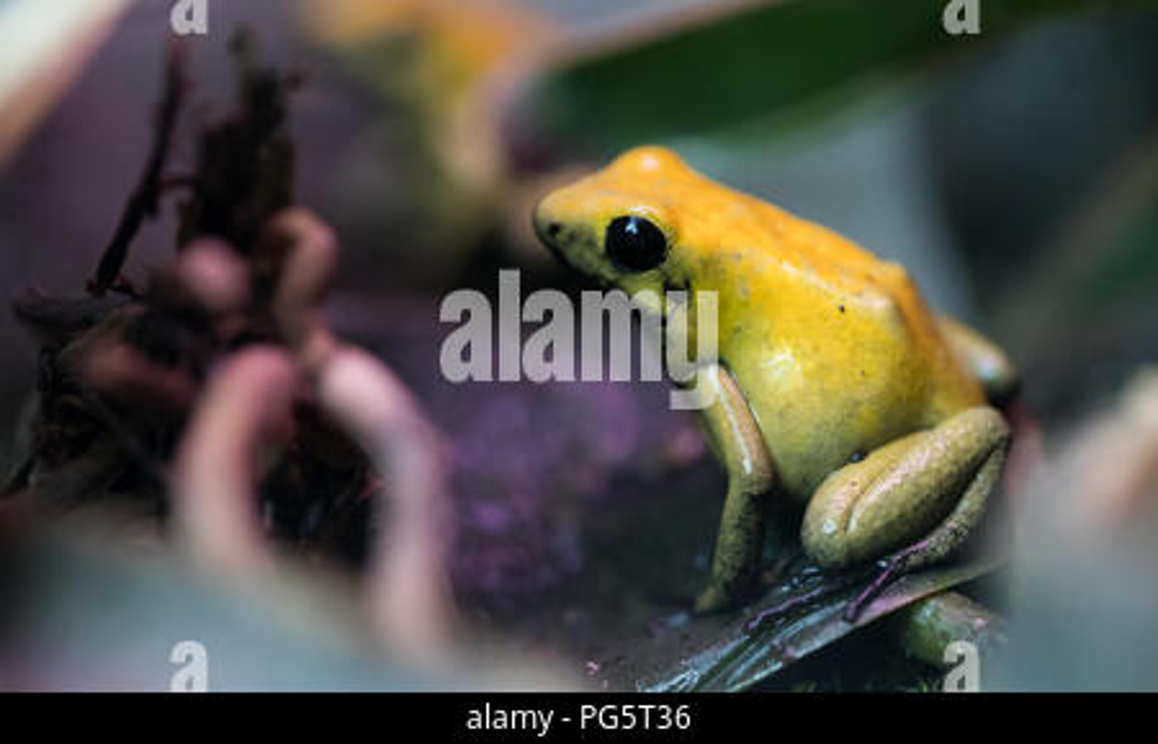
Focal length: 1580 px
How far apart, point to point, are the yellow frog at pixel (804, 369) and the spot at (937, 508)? ~13 millimetres
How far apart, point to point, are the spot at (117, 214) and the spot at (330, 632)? ~33 millimetres
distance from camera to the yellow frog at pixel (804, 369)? ~110 millimetres
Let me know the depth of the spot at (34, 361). ~102 millimetres
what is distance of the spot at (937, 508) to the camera ~108 millimetres
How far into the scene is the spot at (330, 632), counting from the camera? ~94 millimetres
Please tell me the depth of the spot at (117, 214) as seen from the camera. ~105 millimetres
